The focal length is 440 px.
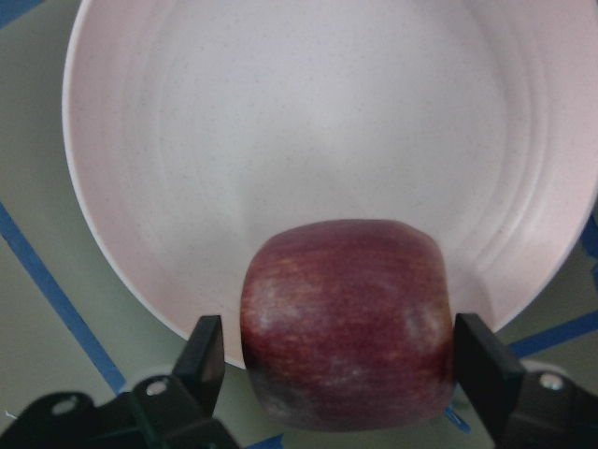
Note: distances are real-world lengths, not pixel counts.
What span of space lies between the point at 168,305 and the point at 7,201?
0.09 meters

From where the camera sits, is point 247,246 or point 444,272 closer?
point 444,272

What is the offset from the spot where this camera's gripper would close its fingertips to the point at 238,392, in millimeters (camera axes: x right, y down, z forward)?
(-45, 46, 60)

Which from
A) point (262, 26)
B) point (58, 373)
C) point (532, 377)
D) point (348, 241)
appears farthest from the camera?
point (58, 373)

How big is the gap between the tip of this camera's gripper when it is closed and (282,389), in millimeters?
34

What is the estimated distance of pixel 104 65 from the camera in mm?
157

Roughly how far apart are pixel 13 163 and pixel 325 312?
155mm

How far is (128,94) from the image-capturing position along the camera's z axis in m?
0.17

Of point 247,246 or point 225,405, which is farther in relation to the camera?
point 225,405

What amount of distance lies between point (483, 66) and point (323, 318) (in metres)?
0.11

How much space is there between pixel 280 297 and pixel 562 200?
0.11m

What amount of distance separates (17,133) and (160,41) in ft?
0.25

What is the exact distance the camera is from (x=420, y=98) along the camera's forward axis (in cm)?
16.9

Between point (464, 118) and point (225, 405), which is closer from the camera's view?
point (464, 118)

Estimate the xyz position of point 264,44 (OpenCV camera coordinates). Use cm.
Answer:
(-1.6, -6.7, 16.5)

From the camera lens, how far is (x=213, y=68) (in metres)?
0.17

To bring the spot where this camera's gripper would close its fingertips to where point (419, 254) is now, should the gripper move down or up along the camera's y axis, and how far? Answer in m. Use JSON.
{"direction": "up", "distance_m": 0.028}

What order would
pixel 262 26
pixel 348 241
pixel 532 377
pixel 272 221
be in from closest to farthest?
pixel 532 377 < pixel 348 241 < pixel 262 26 < pixel 272 221

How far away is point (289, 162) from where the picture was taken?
0.18 m

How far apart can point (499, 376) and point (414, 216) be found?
0.271 ft

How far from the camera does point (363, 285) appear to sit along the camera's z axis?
12.9cm

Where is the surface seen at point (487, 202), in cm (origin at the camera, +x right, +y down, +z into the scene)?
(7.3, -0.8, 17.7)

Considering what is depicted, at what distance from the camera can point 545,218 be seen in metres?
0.17

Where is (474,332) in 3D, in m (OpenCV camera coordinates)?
(0.050, 0.033, 0.131)

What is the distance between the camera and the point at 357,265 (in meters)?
0.13

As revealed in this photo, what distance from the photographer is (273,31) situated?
0.537 feet

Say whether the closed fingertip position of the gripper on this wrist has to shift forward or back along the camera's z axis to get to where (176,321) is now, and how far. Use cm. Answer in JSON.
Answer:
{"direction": "forward", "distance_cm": 1.9}
